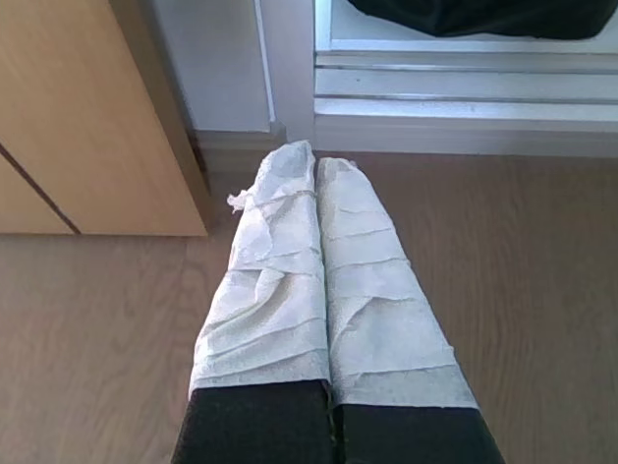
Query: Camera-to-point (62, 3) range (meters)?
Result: ~0.37 meters.
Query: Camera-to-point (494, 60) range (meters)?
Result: ~0.78 meters.
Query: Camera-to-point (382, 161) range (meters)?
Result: ~0.82 meters.
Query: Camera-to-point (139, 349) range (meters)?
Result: ~0.72 meters.
